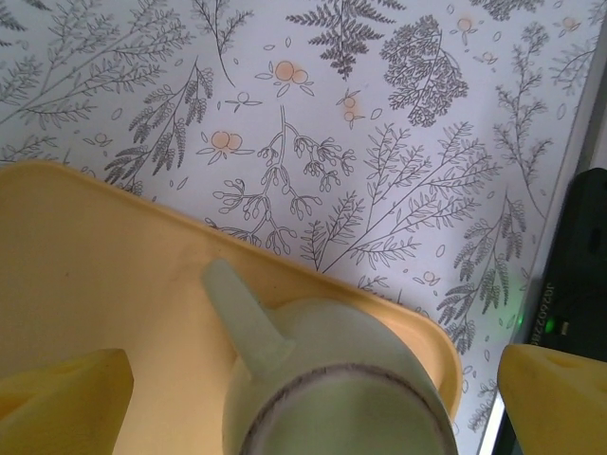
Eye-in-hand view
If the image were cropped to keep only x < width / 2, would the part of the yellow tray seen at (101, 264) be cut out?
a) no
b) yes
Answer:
a
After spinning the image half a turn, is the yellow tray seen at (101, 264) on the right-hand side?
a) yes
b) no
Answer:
a
